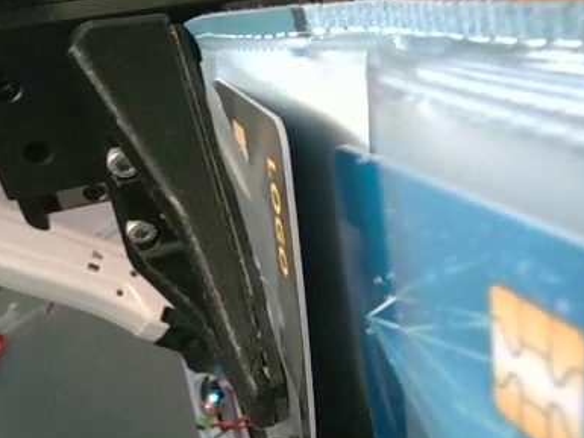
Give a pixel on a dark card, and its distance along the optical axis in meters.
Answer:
(261, 194), 0.090 meters

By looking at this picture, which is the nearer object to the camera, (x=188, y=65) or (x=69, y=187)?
(x=188, y=65)

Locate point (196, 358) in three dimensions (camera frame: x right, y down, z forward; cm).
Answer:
(-7.9, 11.5, 48.8)

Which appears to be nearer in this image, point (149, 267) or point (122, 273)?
point (149, 267)

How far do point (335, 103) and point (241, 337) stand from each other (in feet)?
0.135

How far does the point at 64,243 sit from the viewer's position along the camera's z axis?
0.444 metres

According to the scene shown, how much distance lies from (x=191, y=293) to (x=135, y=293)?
0.339 metres

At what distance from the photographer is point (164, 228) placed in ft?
0.464

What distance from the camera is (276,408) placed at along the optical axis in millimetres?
95

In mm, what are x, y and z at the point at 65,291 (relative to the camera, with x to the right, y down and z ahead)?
(-166, 54, 440)

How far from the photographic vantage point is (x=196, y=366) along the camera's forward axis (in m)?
0.503

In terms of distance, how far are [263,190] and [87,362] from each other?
0.679 m

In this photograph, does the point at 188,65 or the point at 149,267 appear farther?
the point at 149,267

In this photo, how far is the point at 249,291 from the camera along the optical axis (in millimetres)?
99

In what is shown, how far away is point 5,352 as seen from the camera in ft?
2.575

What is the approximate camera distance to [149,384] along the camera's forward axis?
0.636 m

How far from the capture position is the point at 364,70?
6.9 centimetres

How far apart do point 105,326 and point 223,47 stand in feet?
2.189

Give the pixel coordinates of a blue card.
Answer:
(539, 384)
